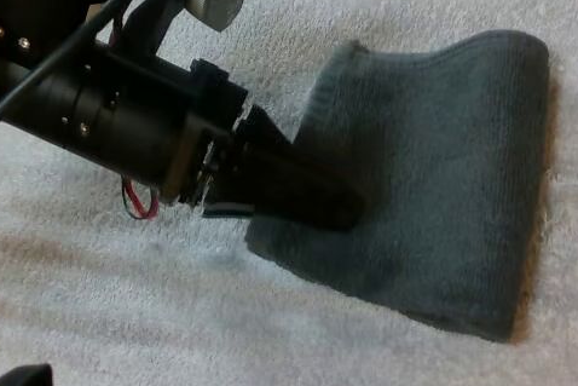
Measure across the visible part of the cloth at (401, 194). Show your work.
Actual span ≈ 13.8 cm
Opposite edges: (374, 302), (437, 52)
Span in the image = √((437 − 374)² + (302 − 52)²) = 258 px
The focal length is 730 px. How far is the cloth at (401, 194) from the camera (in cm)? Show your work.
Depth = focal length × actual span ÷ span in the image = 730 × 13.8 ÷ 258 = 39.0 cm
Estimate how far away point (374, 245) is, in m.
0.372
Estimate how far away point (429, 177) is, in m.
0.368
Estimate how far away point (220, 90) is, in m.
0.290
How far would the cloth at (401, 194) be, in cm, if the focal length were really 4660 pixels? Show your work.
Depth = focal length × actual span ÷ span in the image = 4660 × 13.8 ÷ 258 = 249.3 cm
